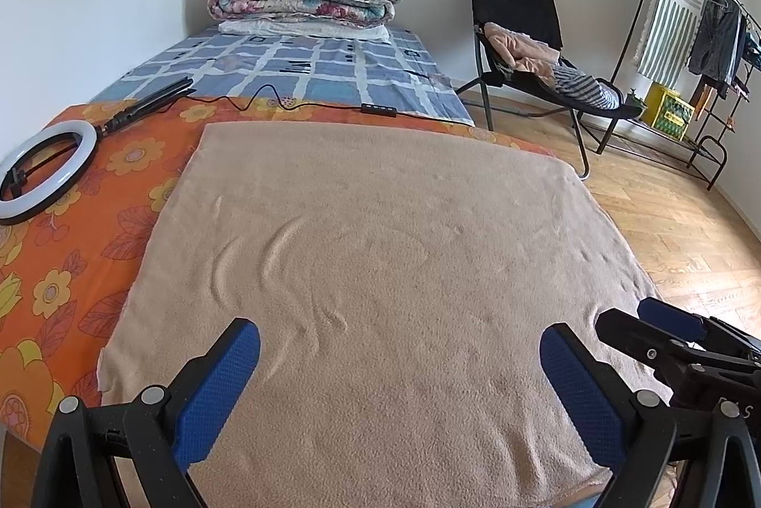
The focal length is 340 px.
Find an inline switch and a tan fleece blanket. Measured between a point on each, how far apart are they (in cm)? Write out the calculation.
Inline switch: pixel (377, 110), depth ~ 61.5 cm
Tan fleece blanket: pixel (384, 276), depth ~ 33.2 cm
Difference in the image plane ~ 26.6 cm
Depth difference = 61.5 - 33.2 = 28.3 cm
Total distance = sqrt(difference in the image plane**2 + depth difference**2) = sqrt(26.6**2 + 28.3**2) = 38.8 cm
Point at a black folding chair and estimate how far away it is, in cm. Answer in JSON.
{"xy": [516, 1], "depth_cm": 138.9}
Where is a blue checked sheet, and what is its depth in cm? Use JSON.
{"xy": [307, 63], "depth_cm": 86.0}
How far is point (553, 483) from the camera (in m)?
0.203
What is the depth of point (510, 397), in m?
0.260
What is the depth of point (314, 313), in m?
0.285
